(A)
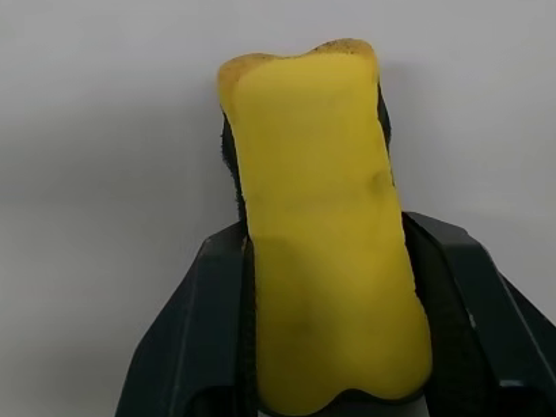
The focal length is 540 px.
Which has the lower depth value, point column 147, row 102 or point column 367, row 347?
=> Point column 367, row 347.
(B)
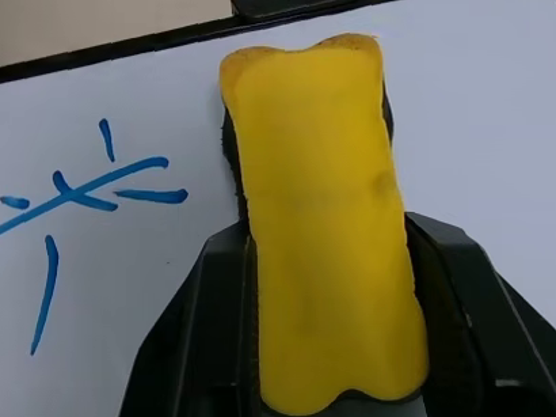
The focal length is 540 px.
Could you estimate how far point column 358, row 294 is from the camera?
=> 8.7 cm.
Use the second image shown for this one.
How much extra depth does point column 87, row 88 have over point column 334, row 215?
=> 3.0 cm.
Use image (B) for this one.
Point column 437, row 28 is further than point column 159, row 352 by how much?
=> 5.7 cm.
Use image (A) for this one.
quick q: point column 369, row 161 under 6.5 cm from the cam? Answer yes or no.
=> No.
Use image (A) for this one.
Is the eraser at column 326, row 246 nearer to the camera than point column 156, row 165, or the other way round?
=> The eraser at column 326, row 246.
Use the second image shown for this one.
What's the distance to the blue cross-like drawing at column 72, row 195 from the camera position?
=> 11.3 cm.
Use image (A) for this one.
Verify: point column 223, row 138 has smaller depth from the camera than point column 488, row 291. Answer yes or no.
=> No.
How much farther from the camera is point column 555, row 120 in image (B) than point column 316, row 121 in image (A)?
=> 2.7 cm.
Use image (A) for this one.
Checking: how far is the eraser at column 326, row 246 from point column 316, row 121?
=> 2.1 cm.
